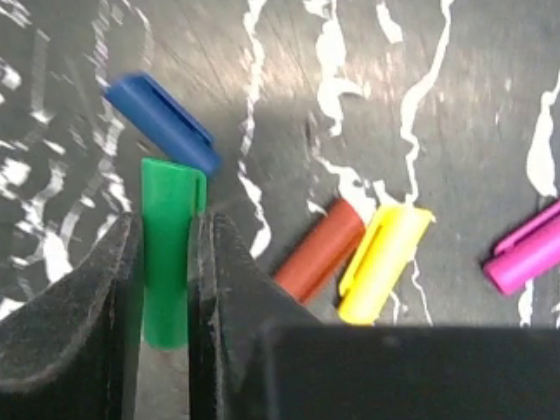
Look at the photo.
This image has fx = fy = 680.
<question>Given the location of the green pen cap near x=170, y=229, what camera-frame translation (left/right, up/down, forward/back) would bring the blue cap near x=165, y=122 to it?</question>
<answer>0.005 metres to the right, 0.025 metres down, 0.068 metres back</answer>
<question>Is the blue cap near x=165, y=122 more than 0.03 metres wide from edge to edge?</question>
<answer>no</answer>
